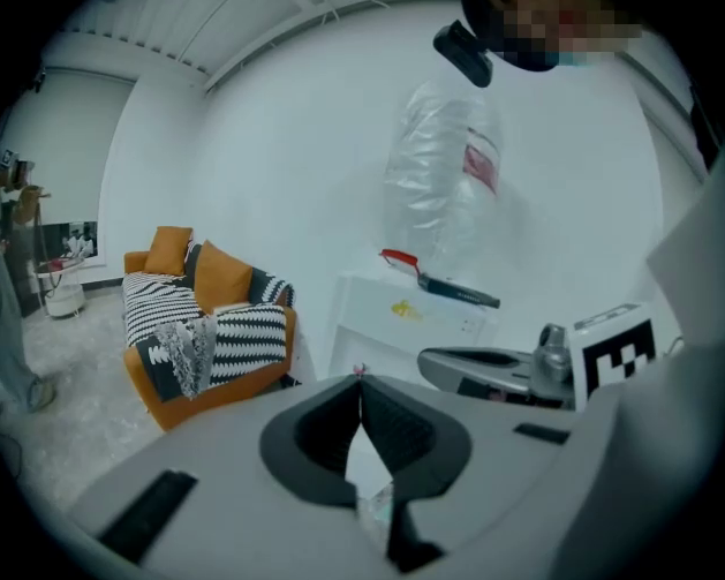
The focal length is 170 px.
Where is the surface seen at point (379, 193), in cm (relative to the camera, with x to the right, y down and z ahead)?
(6.3, -35.7, 58.9)

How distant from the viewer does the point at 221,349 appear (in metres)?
0.45

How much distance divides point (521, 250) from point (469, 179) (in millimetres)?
375

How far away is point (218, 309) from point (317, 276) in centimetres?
43.4

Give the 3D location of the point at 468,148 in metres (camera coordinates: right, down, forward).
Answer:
(0.188, -0.253, 0.229)

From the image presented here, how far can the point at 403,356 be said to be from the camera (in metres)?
0.33

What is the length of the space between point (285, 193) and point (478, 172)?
0.82 meters

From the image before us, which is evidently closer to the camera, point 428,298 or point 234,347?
point 428,298

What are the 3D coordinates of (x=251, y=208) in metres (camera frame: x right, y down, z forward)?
(-0.642, -0.477, 0.858)

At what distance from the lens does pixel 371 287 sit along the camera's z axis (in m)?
0.29

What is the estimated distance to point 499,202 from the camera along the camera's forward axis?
1.435 feet

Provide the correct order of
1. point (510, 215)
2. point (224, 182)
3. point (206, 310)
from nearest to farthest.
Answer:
point (510, 215) → point (206, 310) → point (224, 182)

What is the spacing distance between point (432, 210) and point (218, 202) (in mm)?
1511

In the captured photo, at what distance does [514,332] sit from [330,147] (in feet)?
3.35

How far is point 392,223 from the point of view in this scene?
32.6 cm

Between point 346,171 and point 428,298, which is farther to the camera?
point 346,171

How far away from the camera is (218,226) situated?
1032 mm

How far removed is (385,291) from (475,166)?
0.28 m

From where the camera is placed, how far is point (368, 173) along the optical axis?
59.3 centimetres

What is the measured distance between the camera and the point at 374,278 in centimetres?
29.7

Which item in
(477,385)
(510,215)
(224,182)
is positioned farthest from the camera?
(224,182)

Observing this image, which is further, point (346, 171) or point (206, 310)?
point (206, 310)

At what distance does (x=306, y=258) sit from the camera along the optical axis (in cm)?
74.6
